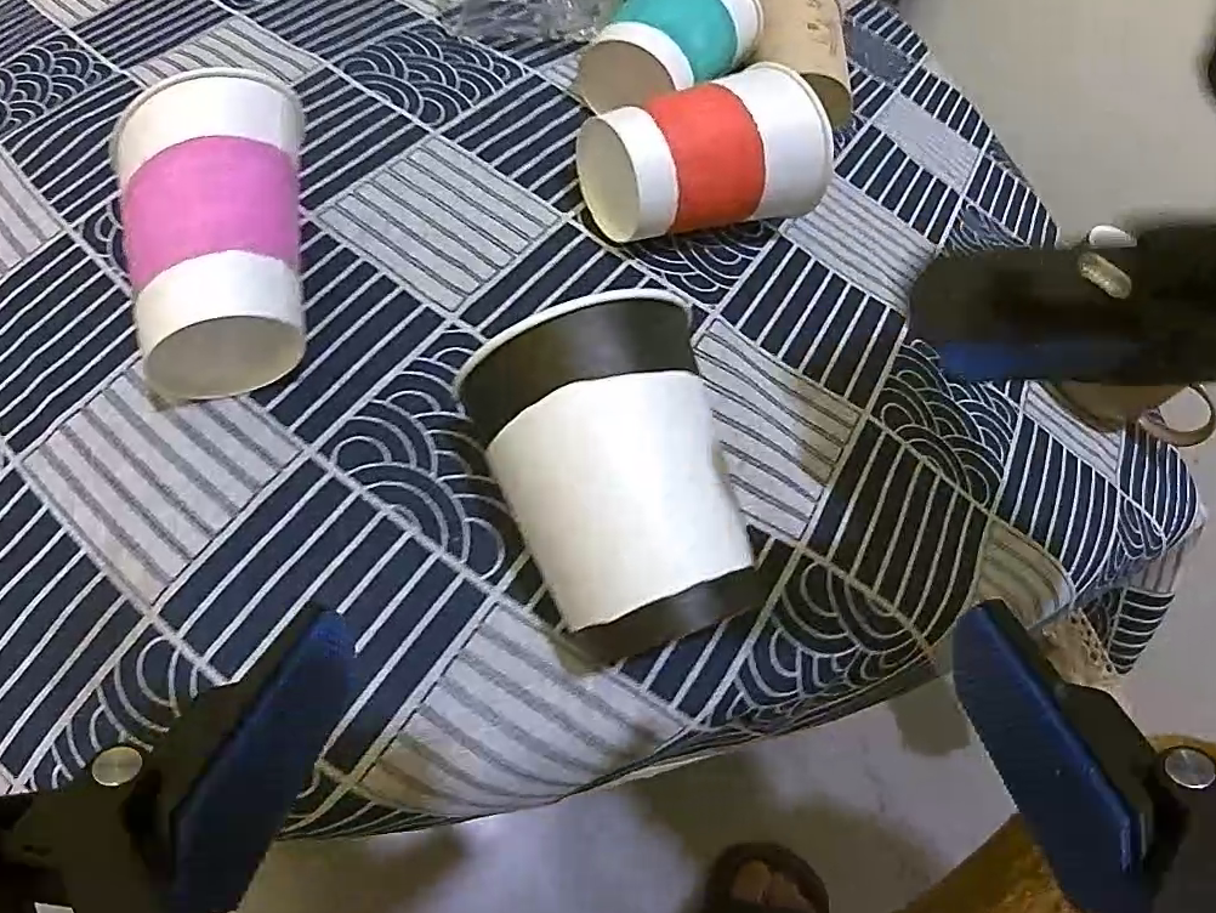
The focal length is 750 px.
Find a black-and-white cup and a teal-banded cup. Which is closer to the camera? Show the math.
Black-and-white cup: at (590, 408), depth ≈ 19.3 cm
Teal-banded cup: at (691, 20), depth ≈ 32.6 cm
Depths: 19.3 < 32.6
Answer: black-and-white cup
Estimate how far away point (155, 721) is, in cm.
16.0
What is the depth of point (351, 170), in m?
0.286
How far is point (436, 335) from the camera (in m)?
0.259
